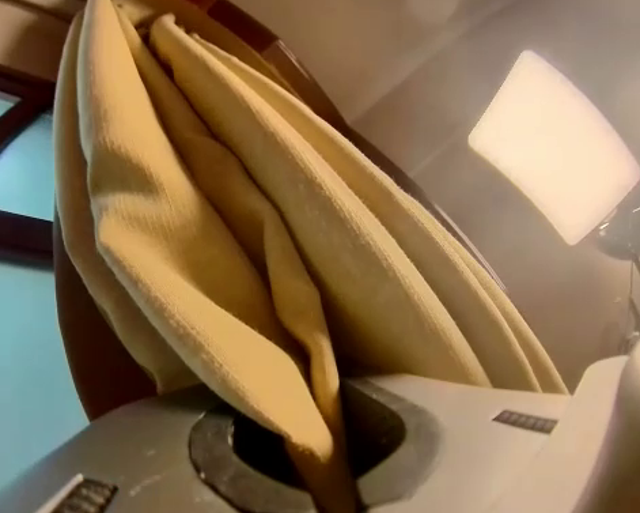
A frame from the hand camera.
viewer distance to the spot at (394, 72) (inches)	45.4
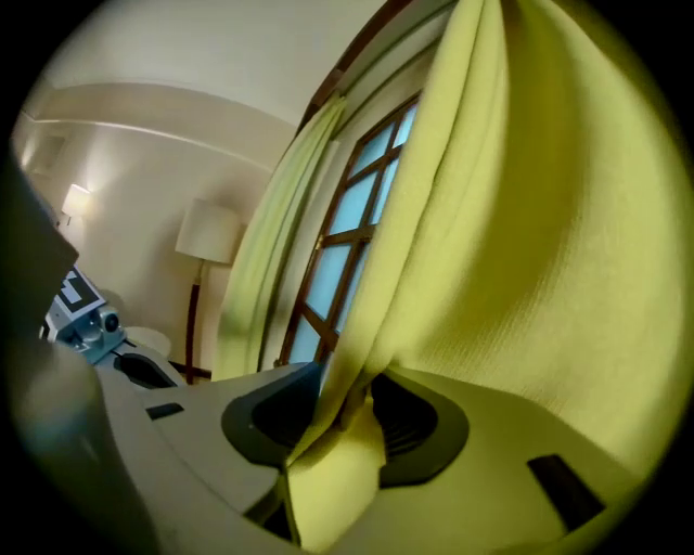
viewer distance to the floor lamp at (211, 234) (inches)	35.4
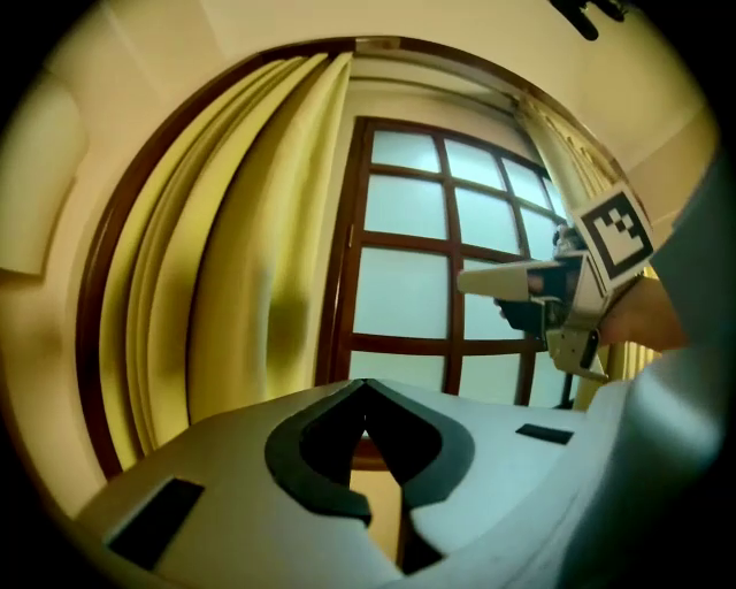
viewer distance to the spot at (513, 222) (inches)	18.1
